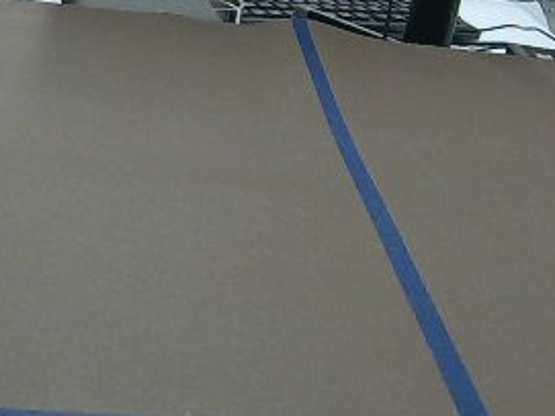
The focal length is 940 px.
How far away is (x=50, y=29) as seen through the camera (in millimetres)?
561

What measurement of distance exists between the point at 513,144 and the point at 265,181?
16.4cm

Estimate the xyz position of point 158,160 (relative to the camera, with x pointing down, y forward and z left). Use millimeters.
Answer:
(-22, 431, 55)

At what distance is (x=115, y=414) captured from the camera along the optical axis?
28.0cm

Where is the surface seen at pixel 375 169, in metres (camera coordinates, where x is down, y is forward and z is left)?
(-0.019, 0.464, -0.047)

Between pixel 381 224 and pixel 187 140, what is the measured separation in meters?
0.104

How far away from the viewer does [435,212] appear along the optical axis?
1.426 feet

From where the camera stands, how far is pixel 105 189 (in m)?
0.397

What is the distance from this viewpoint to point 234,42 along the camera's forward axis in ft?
1.951

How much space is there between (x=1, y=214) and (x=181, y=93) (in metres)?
0.164

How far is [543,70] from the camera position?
651 mm

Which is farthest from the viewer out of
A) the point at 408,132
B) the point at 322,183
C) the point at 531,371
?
the point at 408,132

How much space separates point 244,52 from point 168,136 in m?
0.145

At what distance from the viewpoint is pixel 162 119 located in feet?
1.545

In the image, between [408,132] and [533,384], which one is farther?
[408,132]

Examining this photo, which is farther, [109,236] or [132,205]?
[132,205]

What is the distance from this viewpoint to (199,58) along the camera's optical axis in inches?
21.97

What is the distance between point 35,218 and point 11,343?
0.078 m

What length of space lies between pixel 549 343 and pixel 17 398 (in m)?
0.192

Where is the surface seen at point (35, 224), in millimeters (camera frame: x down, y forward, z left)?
(7, 364, 94)

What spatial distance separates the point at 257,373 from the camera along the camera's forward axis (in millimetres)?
310

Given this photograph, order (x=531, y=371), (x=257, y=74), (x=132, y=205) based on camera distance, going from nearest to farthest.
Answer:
(x=531, y=371) → (x=132, y=205) → (x=257, y=74)

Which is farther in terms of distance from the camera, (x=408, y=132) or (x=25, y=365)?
(x=408, y=132)
